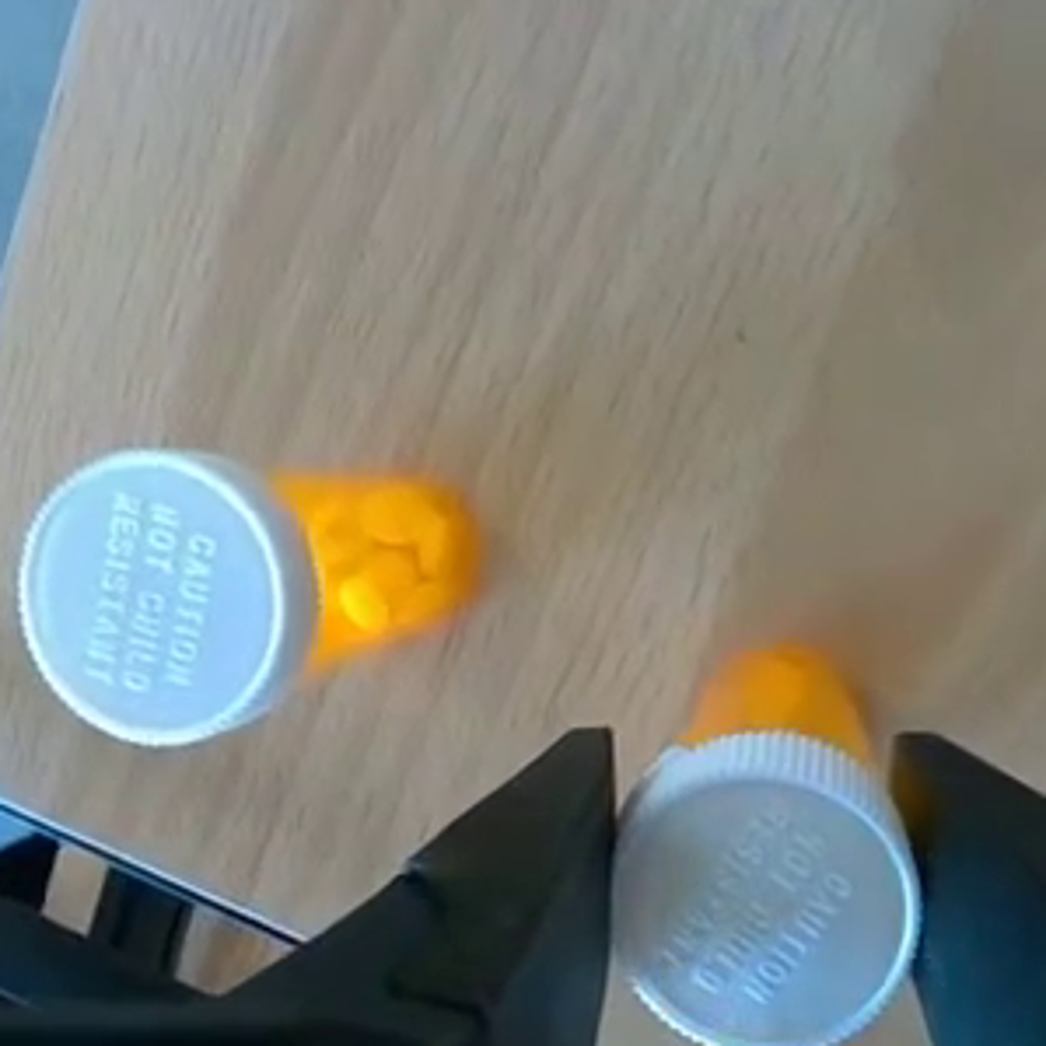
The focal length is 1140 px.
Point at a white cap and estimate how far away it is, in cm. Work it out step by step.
Location: (166, 603)
Edge pixels: (166, 453), (166, 743)
Apparent span = 743 - 453 = 290 px
Real span ≈ 2.6 cm
Depth = focal length * real span / apparent span = 1140 * 2.6 / 290 = 10.2 cm
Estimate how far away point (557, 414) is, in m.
0.156
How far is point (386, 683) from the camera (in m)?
0.165
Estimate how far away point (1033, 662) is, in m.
0.151
